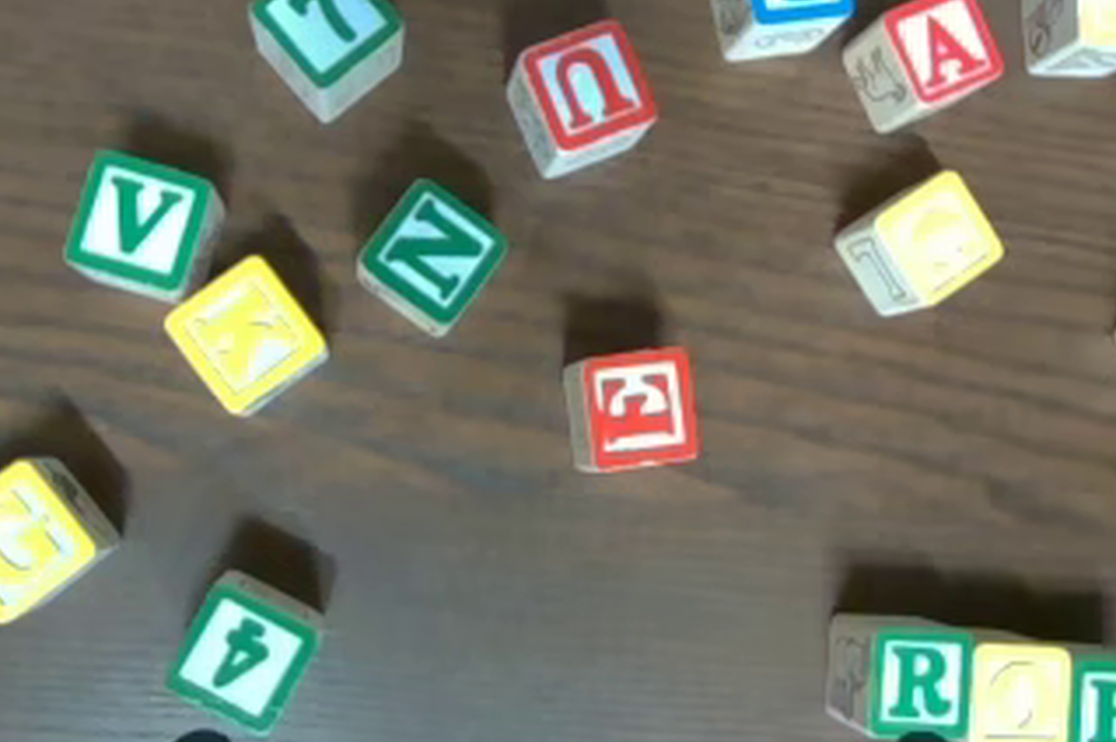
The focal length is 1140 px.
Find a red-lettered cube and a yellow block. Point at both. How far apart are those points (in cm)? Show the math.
Red-lettered cube: at (631, 400), depth ≈ 30.5 cm
Yellow block: at (243, 330), depth ≈ 29.0 cm
Difference across the image ≈ 10.1 cm
Depth difference = 30.5 - 29.0 = 1.5 cm
Straight-line distance = √(difference across the image² + depth difference²) = √(10.1² + 1.5²) = 10.2 cm
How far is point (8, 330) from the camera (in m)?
0.309
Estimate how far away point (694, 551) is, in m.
0.337
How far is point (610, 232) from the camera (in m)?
0.338
